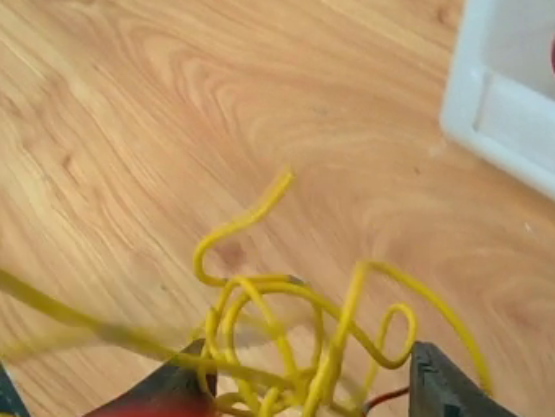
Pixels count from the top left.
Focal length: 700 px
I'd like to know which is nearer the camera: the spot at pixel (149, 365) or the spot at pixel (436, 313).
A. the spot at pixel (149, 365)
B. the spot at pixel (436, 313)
B
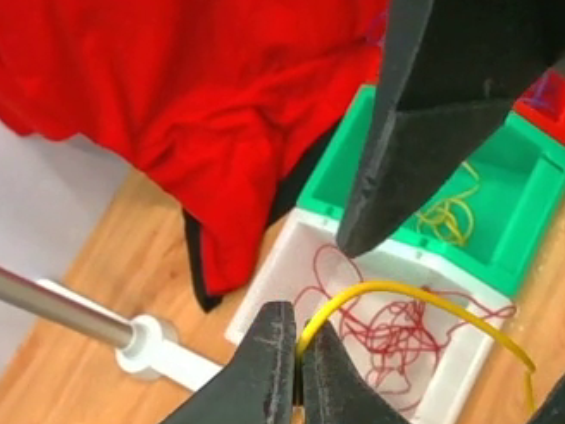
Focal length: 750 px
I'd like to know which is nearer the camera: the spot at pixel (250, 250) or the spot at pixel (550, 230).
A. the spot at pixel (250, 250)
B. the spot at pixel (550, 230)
B
